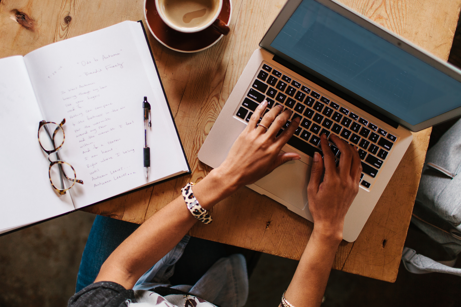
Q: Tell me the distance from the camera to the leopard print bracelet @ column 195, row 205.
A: 19.8 inches
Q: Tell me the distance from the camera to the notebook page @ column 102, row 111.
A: 20.6 inches
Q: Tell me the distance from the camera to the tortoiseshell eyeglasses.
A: 20.4 inches
